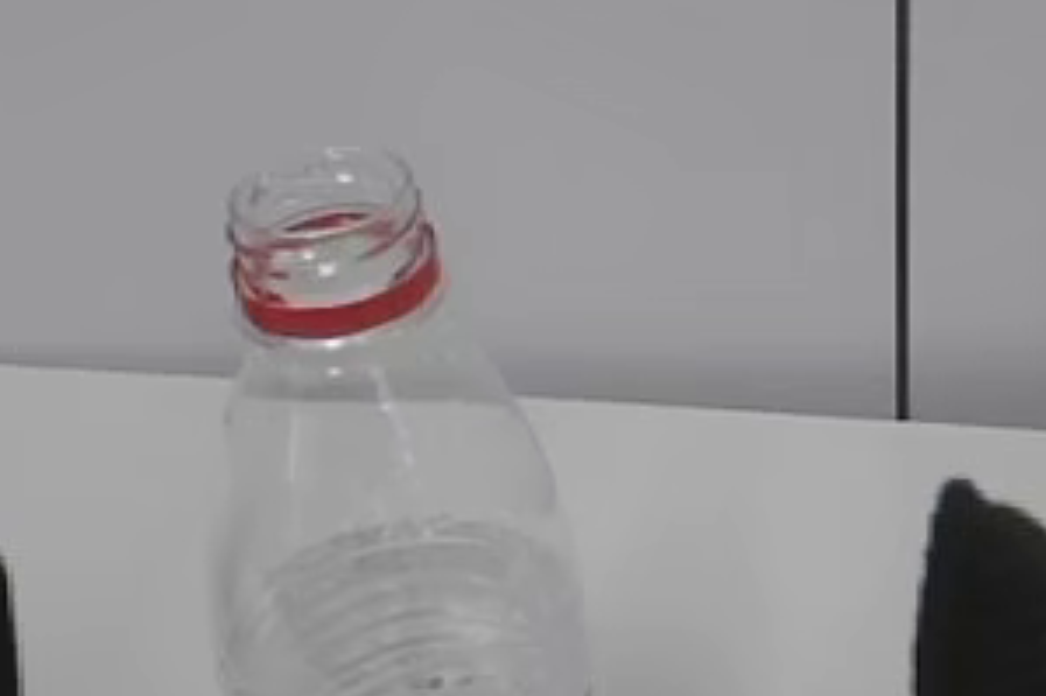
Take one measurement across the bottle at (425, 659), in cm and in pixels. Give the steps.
Physical size ≈ 6.2 cm
Edges: (221, 687), (585, 639)
Apparent size = √((585 − 221)² + (687 − 639)²) = 367 px
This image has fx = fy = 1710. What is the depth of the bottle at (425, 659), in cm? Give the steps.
Distance = focal length × physical size / apparent size = 1710 × 6.2 / 367 = 28.9 cm
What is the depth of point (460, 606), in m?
0.283
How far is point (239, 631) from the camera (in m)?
0.285
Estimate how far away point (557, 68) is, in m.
0.544
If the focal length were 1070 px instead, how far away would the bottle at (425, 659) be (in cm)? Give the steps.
Distance = focal length × physical size / apparent size = 1070 × 6.2 / 367 = 18.1 cm
